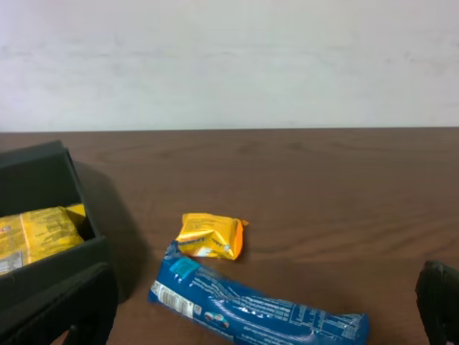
<question>I need the dark box seen at 20,181 at the blue wrapper. Do I move it left or right in the picture?</question>
<answer>right</answer>
<question>Horizontally, relative to the dark box seen at 20,181, is the yellow packet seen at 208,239 left or right in the picture?</question>
<answer>right</answer>
<question>From where the camera sits, is the blue wrapper closer or farther than the dark box seen at 20,181?</question>
<answer>closer</answer>
<question>down or up in the image to bring the gripper closer to the blue wrapper?</question>
<answer>down</answer>
<question>In the image, to move the yellow packet to the dark box seen at 20,181, is the direction down or up?</question>
<answer>up</answer>
